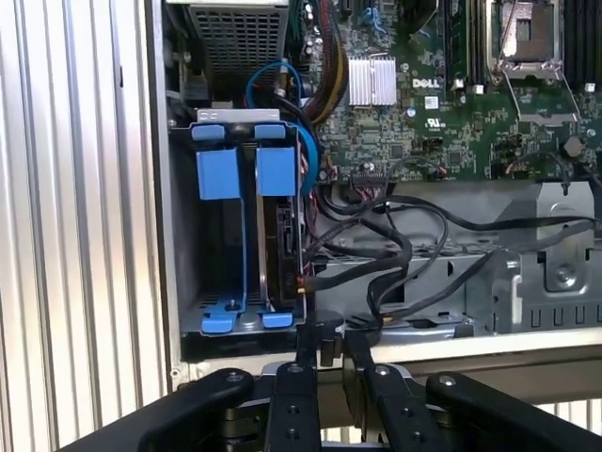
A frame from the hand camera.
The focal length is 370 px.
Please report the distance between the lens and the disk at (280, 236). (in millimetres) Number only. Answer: 210
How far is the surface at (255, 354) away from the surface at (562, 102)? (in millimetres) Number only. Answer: 377
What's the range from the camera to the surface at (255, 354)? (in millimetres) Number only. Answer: 195
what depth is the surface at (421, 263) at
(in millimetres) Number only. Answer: 274
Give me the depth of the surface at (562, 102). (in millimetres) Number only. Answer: 360
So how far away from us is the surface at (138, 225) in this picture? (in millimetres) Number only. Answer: 352
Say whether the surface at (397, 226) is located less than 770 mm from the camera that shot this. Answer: Yes
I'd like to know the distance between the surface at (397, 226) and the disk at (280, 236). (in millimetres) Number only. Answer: 185
